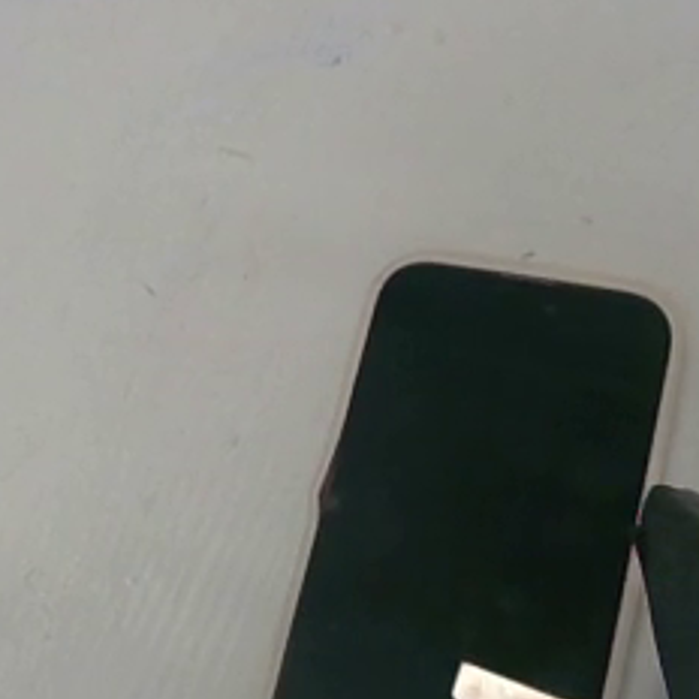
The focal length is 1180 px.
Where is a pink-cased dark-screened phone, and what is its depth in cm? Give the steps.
Position in the image: (459, 607)
Edge pixels: (306, 570), (612, 637)
Apparent span = √((612 − 306)² + (637 − 570)²) = 313 px
Real span ≈ 6.9 cm
Distance from the camera = focal length × real span / apparent span = 1180 × 6.9 / 313 = 26.0 cm
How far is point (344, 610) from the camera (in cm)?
26.4
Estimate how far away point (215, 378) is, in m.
0.299
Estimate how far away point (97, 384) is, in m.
0.307
